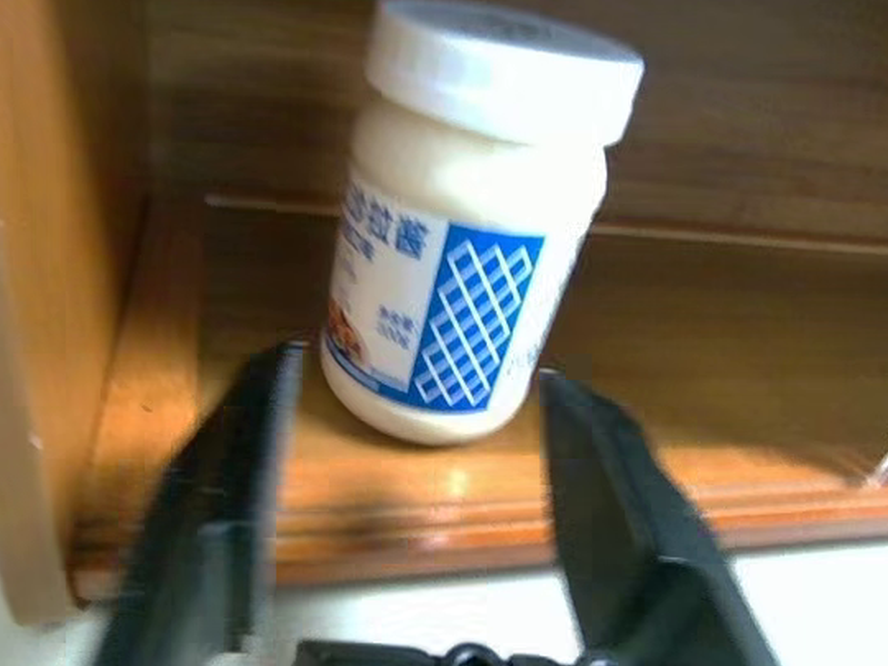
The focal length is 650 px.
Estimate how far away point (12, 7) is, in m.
0.079
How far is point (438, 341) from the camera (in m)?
0.139
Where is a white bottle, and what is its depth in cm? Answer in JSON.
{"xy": [497, 112], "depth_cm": 11.3}
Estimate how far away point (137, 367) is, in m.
0.158
